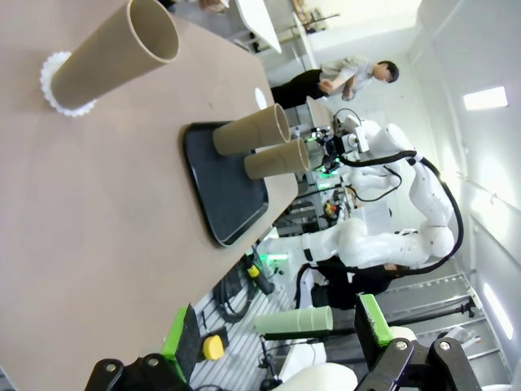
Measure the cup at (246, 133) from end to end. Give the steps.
Physical size ≈ 17.1 cm
Edge pixels: (214, 144), (286, 121)
Size in the image = √((286 − 214)² + (144 − 121)²) = 76 px
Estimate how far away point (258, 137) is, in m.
0.609
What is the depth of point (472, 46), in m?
2.246
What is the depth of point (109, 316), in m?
0.317
